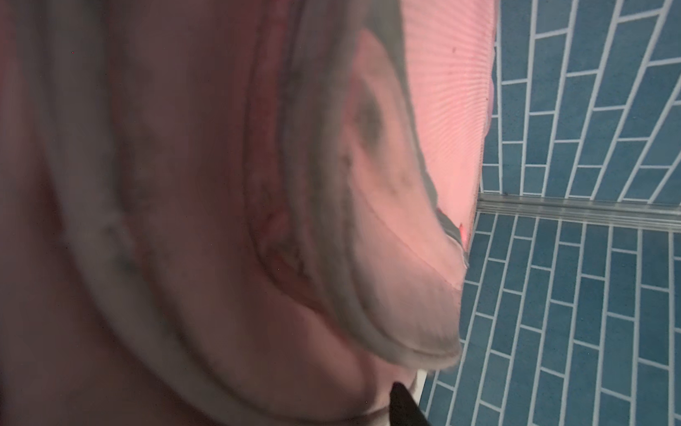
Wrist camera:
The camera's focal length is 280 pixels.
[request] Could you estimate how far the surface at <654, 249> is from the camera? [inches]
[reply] Roughly 20.3 in
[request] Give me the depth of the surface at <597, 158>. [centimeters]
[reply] Roughly 49.7 cm
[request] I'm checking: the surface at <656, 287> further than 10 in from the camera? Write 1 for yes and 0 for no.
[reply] 1
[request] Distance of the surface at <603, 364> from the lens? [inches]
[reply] Roughly 18.3 in
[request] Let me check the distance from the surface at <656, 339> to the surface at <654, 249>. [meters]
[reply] Roughly 0.157 m
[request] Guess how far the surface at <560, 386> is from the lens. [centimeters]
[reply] Roughly 47.4 cm
